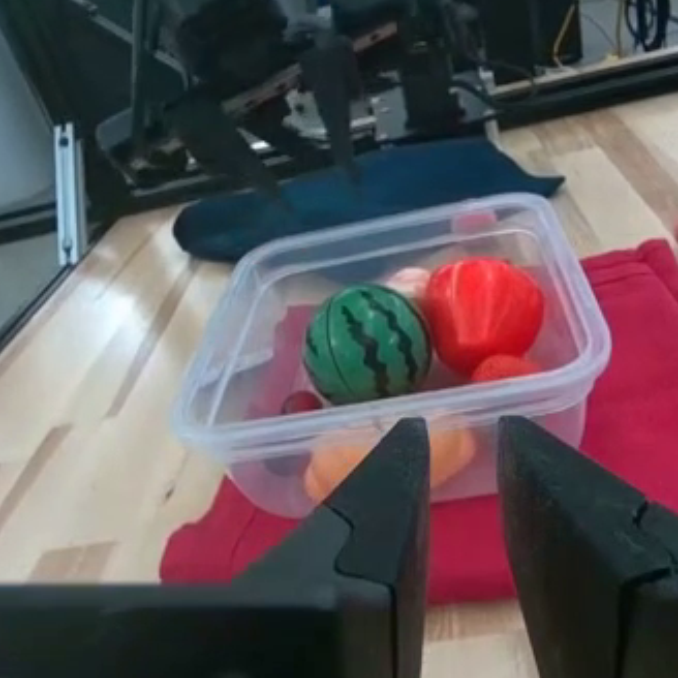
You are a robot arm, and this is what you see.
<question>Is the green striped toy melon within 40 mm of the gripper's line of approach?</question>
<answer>no</answer>
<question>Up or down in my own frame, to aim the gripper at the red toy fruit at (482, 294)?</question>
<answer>down</answer>
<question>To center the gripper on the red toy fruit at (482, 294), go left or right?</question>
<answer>right</answer>
